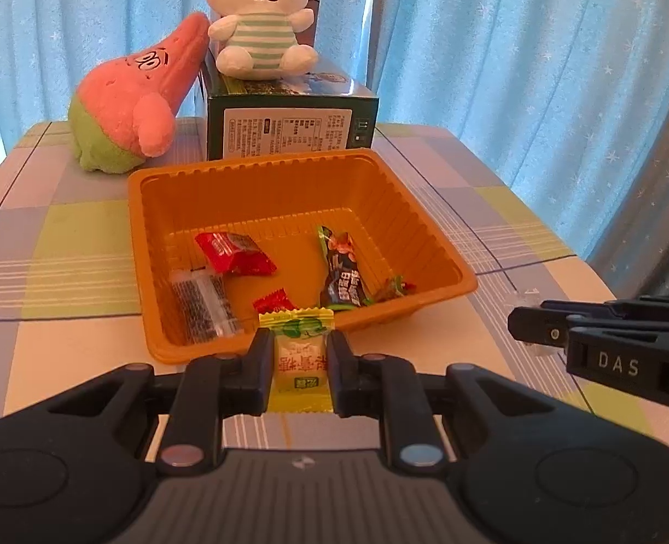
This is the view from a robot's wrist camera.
> Camera distance of the spot at (30,388), in centimeters? Just the number.
24
> What is the distance between the spot at (580,184) and the spot at (570,316), measured point to point, in centimeters? Just the number.
90
> The spot at (570,316) and the spot at (580,184): which of them is farther from the lens?
spot at (580,184)
> What's the distance from my viewpoint to the spot at (385,272), in centimeters? Just the number.
42
